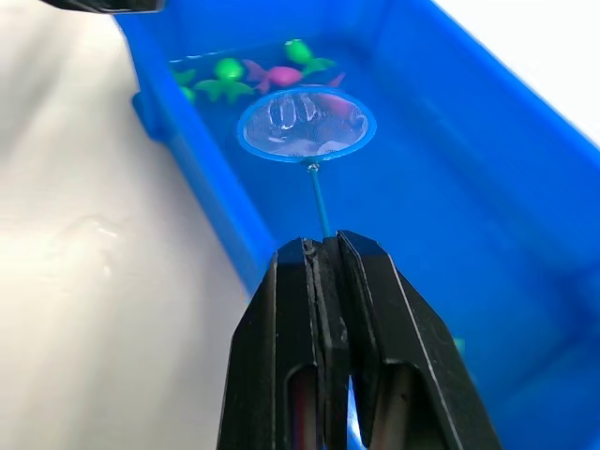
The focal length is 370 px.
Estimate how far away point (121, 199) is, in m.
0.211
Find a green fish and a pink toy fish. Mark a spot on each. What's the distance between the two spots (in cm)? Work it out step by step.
Green fish: pixel (298, 52), depth ≈ 26.8 cm
Pink toy fish: pixel (279, 75), depth ≈ 25.4 cm
Difference in the image plane ≈ 2.6 cm
Depth difference = 26.8 - 25.4 = 1.4 cm
Total distance = √(difference in the image plane² + depth difference²) = √(2.6² + 1.4²) = 3.0 cm
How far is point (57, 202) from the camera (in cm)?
20.4
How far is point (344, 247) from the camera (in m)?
0.081
